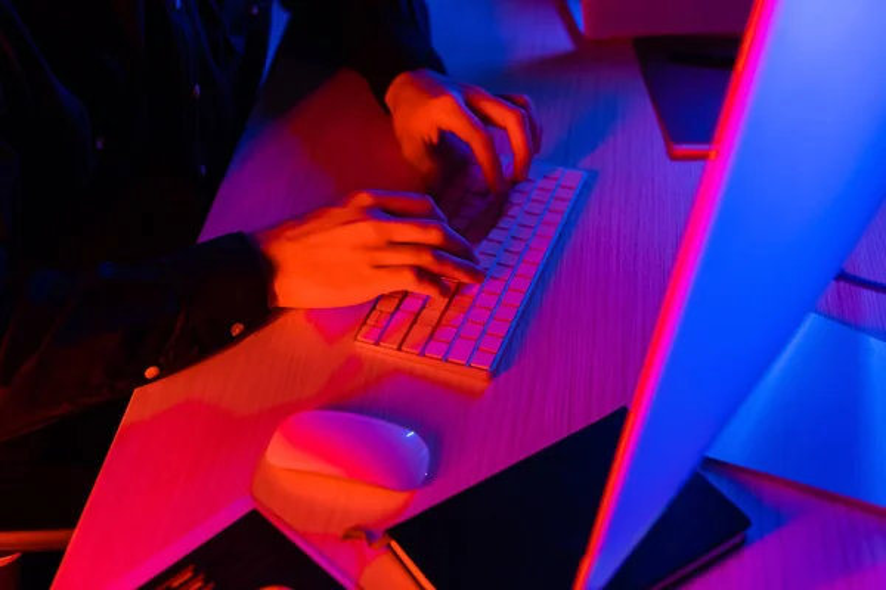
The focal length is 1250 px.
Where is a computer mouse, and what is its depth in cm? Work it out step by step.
Position in the image: (350, 449)
Edges: (272, 437), (428, 462)
Span in pixels = √((428 - 272)² + (462 - 437)²) = 158 px
True span ≈ 11.0 cm
Depth = focal length · true span / span in pixels = 1250 · 11.0 / 158 = 87.0 cm
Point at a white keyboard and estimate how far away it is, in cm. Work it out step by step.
Position in the image: (504, 285)
Edges: (412, 359), (563, 170)
Span in pixels = √((563 - 412)² + (359 - 170)²) = 242 px
True span ≈ 19.1 cm
Depth = focal length · true span / span in pixels = 1250 · 19.1 / 242 = 98.7 cm
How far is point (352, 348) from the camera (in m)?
0.963
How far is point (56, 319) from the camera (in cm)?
95.2
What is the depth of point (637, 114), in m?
1.199
